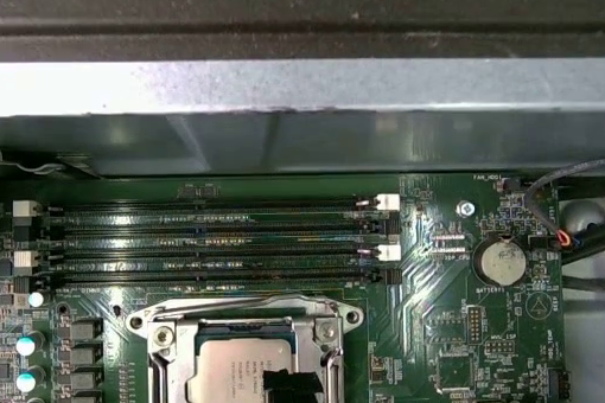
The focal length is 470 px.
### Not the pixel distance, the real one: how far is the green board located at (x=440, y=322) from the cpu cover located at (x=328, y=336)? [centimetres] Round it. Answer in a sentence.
The real-world distance between the green board located at (x=440, y=322) and the cpu cover located at (x=328, y=336) is approximately 5 centimetres.

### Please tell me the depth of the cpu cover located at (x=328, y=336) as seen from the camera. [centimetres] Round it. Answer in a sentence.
Relative to the camera, the cpu cover located at (x=328, y=336) sits at a depth of 20 centimetres.

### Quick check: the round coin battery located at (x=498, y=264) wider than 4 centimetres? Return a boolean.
false

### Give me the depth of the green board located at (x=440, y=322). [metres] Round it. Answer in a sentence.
The distance from the camera to the green board located at (x=440, y=322) is 0.21 metres.

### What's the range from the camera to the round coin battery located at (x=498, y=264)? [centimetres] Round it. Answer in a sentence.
Seen from the camera, the round coin battery located at (x=498, y=264) lies at a depth of 20 centimetres.

